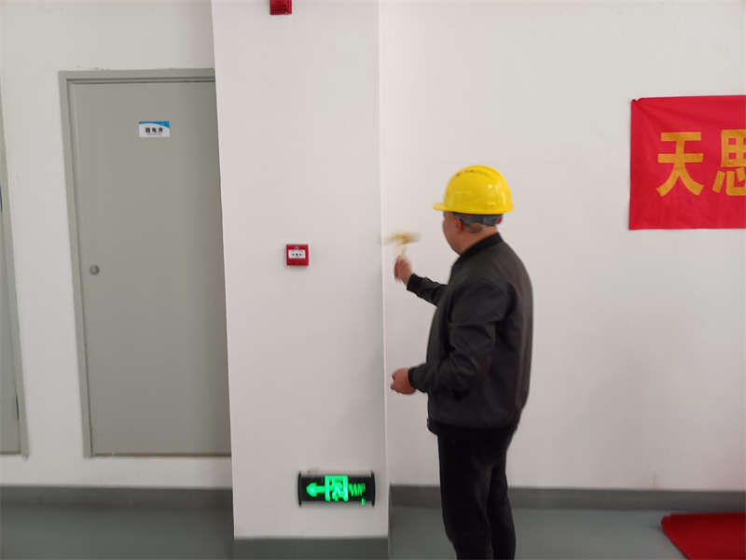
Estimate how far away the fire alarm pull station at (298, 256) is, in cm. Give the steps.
Opposite edges: (285, 255), (309, 255)
Actual size ≈ 10.5 cm
Apparent size = 309 - 285 = 24 px
Focal length ≈ 560 px
Depth = focal length * actual size / apparent size = 560 * 10.5 / 24 = 245.0 cm
